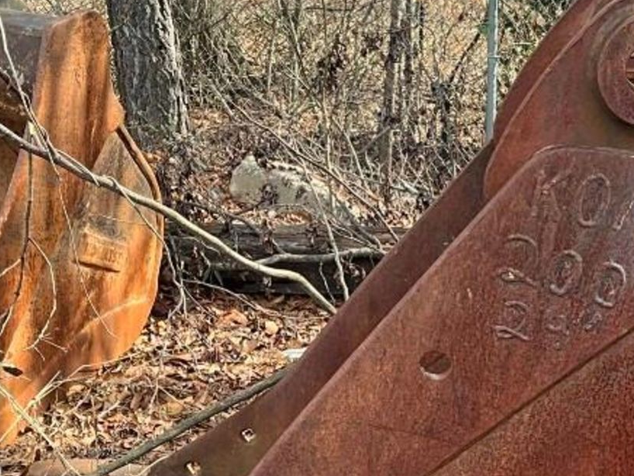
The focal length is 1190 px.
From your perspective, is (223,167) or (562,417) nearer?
(562,417)

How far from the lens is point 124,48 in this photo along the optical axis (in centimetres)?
658

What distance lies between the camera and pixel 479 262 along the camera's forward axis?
2171 millimetres

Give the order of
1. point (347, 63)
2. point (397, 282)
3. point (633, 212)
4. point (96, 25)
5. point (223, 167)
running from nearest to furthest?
point (633, 212)
point (397, 282)
point (96, 25)
point (223, 167)
point (347, 63)

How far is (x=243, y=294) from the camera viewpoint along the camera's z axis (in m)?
5.08

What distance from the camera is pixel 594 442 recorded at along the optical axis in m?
2.19

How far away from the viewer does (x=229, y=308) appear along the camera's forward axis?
4.99m

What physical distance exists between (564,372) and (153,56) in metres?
4.70

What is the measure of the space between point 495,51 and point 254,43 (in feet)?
6.70

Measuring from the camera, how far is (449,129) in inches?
259

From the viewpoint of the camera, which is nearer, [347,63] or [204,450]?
[204,450]

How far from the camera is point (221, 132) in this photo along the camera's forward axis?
635 centimetres

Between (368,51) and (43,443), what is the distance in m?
3.84

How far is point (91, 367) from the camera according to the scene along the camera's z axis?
13.9 feet

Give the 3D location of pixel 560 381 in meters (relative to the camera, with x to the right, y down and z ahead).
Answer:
(0.45, 0.27, 2.17)

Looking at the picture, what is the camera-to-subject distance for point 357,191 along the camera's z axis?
515 centimetres

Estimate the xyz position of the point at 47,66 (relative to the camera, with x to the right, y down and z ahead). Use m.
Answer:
(-0.78, -0.50, 3.59)

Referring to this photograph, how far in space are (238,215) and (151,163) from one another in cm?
48

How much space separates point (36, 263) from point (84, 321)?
467 mm

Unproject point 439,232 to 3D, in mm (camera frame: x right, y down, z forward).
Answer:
(291, -12, 2809)

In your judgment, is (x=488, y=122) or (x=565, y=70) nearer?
(x=565, y=70)

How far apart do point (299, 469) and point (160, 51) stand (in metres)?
4.52

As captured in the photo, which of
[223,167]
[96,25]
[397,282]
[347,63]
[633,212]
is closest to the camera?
[633,212]
